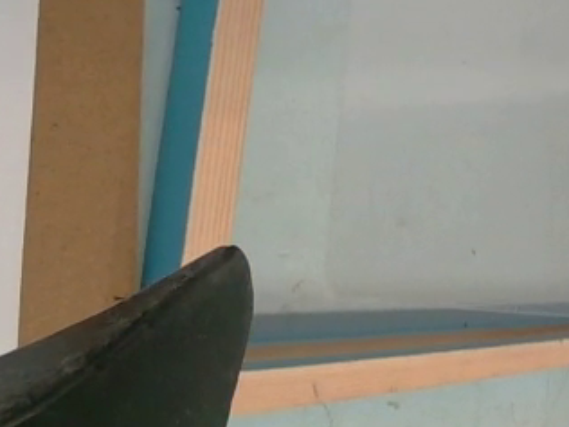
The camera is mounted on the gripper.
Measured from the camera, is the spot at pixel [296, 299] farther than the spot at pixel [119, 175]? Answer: Yes.
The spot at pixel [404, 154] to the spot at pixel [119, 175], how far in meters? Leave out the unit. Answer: 0.119
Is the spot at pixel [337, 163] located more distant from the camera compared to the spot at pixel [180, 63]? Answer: Yes.
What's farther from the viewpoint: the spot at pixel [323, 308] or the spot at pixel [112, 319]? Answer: spot at pixel [323, 308]
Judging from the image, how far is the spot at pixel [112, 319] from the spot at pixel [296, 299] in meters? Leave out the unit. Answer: 0.168
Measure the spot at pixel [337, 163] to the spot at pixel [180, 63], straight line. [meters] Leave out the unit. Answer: 0.074
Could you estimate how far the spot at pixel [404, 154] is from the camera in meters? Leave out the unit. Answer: 0.309
